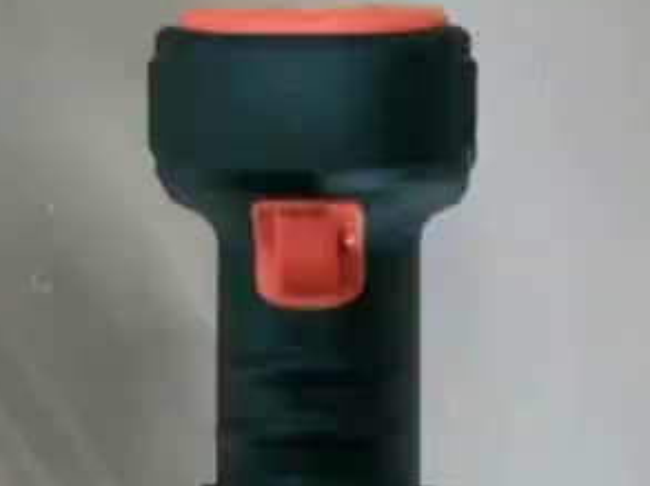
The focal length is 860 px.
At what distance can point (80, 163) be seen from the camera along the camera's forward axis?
0.370m

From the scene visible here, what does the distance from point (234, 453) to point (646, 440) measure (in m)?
0.428

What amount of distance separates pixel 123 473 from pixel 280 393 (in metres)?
0.387

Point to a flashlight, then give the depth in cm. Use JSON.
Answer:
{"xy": [316, 282], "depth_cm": 11.3}

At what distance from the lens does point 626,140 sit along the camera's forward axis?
0.381 meters

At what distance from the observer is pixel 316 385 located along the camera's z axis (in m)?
0.118

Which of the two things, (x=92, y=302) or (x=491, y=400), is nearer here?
(x=92, y=302)

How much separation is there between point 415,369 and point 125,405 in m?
0.346

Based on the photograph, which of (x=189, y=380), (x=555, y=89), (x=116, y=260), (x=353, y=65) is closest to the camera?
(x=353, y=65)

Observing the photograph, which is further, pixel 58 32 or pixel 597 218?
pixel 597 218

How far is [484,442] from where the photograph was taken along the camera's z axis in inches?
18.99

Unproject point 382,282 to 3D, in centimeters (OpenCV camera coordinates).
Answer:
(0.8, 0.5, 11.8)

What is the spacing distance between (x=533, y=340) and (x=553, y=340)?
1.1 centimetres

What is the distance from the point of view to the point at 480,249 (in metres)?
0.409

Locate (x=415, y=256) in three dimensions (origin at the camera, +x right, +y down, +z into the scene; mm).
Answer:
(13, 2, 124)

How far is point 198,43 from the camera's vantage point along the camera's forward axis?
0.362 feet

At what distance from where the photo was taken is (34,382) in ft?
1.429

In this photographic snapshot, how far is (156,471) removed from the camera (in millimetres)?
477
